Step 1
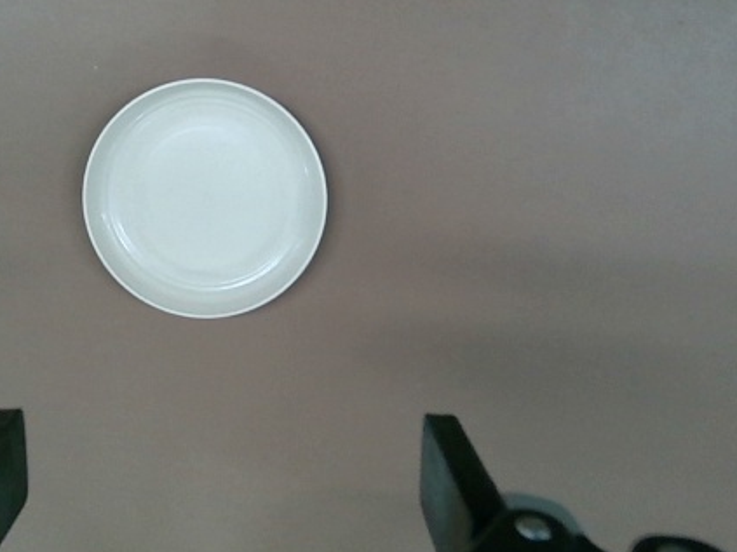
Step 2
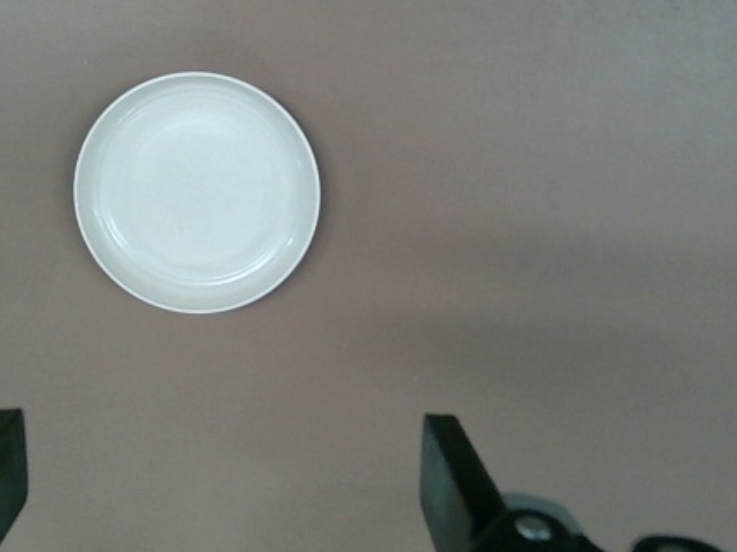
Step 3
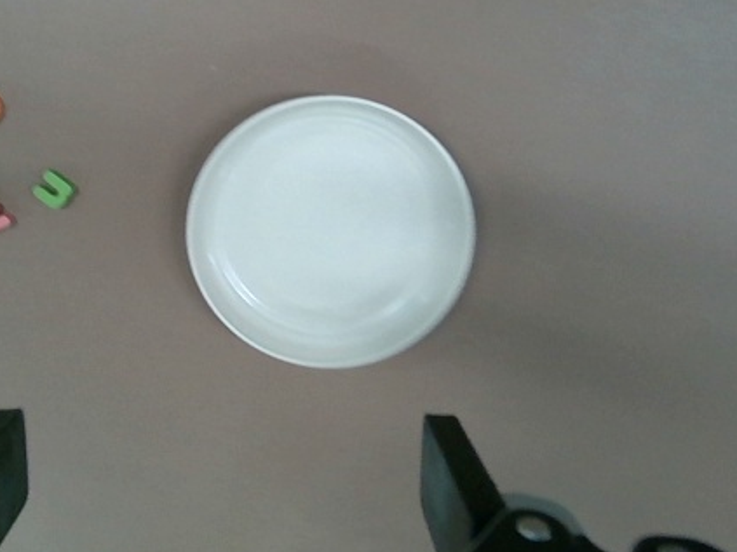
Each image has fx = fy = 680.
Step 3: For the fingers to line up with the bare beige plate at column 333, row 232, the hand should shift 5.7 cm to the right.
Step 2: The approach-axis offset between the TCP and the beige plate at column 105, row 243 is 40.0 cm.
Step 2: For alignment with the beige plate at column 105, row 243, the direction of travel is left.
